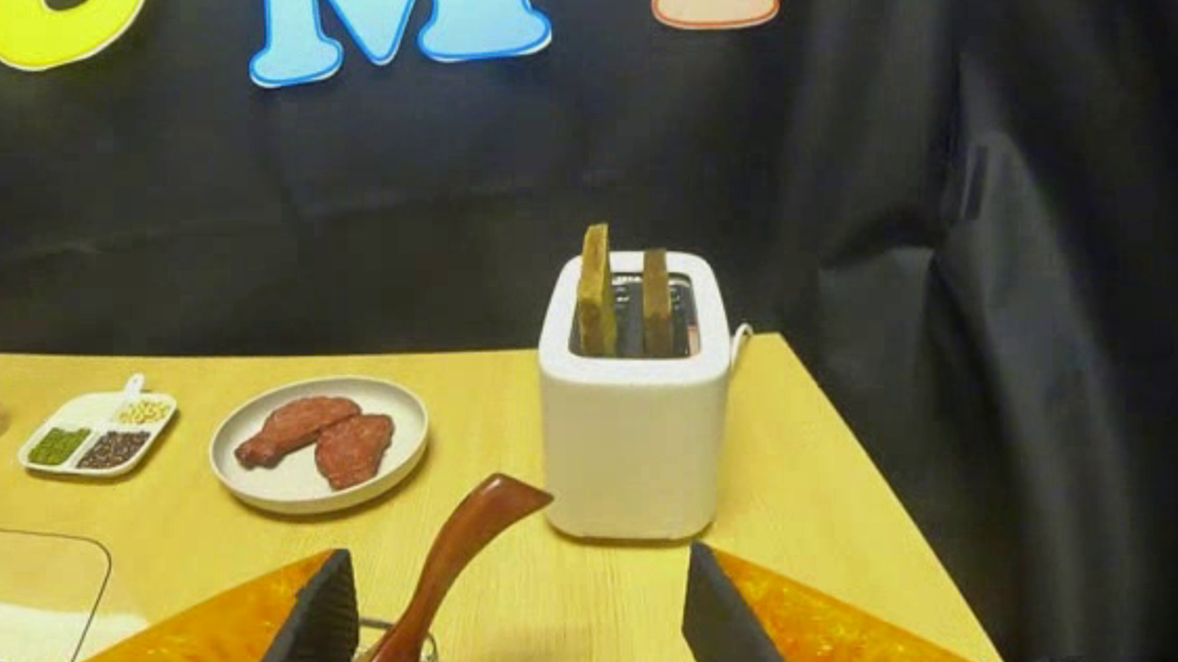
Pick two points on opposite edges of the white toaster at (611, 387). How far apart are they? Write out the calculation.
Physical span: about 11.2 cm
Edges: (540, 376), (726, 405)
Apparent span = sqrt((726 - 540)^2 + (405 - 376)^2) = 188 px
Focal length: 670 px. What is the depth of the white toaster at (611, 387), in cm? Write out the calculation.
Distance from the camera = focal length * physical span / apparent span = 670 * 11.2 / 188 = 39.9 cm
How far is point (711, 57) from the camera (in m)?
0.741
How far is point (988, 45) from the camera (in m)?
0.666
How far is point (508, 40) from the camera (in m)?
0.721
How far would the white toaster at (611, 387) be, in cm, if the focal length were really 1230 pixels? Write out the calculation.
Distance from the camera = focal length * physical span / apparent span = 1230 * 11.2 / 188 = 73.3 cm
